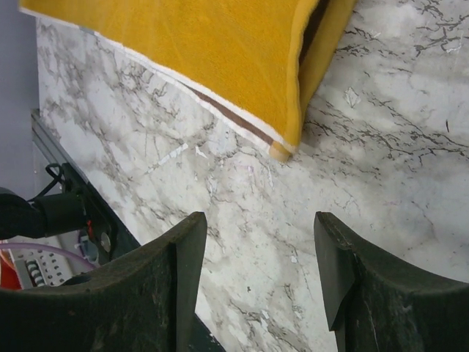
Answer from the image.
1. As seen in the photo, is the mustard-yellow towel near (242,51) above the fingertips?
Yes.
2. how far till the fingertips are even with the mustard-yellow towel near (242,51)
Roughly 0.130m ahead of the tips.
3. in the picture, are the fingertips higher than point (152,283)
Yes.
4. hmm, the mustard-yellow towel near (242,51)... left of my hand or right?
Left, no doubt.
